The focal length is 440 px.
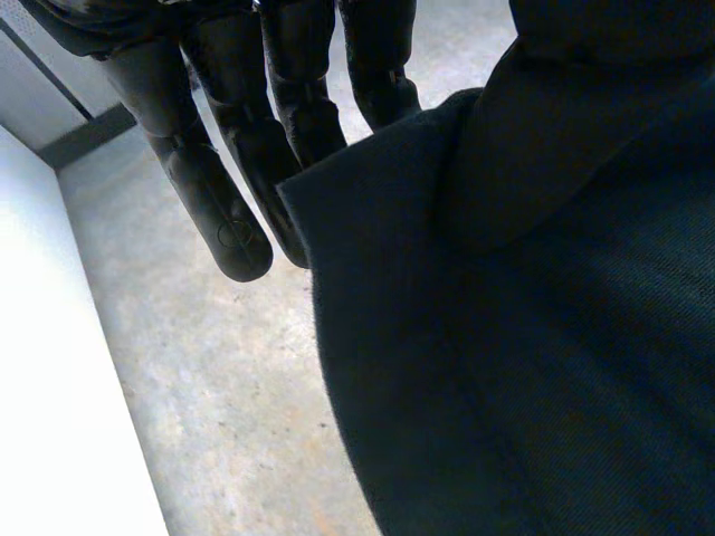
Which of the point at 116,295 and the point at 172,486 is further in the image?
the point at 116,295

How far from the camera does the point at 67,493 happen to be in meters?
0.55

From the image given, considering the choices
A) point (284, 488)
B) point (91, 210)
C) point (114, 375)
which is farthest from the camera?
point (91, 210)

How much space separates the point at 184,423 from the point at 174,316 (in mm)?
228

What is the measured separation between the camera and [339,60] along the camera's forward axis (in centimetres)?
122.1

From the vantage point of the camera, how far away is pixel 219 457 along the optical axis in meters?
0.74

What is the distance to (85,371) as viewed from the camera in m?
0.76

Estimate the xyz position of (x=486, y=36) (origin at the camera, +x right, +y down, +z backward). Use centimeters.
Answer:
(33.5, -61.7, -113.9)

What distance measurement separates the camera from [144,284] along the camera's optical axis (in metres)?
0.96

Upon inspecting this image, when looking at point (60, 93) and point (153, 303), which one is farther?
point (60, 93)

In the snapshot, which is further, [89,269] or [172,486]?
[89,269]

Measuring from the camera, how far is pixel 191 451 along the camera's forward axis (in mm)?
755

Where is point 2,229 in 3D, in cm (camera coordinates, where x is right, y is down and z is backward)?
(-64.7, -7.7, -79.0)

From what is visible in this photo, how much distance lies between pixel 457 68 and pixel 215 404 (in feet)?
3.14

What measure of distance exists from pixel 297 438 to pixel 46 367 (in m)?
0.40

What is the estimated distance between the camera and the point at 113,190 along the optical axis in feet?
3.76

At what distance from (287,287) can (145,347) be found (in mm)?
312

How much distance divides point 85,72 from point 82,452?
98.5cm

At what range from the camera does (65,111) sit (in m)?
1.16

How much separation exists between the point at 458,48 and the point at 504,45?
11.4 centimetres

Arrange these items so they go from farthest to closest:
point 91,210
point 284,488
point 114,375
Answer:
point 91,210 → point 114,375 → point 284,488

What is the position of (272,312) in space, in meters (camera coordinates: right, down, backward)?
(-0.169, 0.079, -0.860)

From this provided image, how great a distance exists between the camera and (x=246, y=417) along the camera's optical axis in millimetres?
765
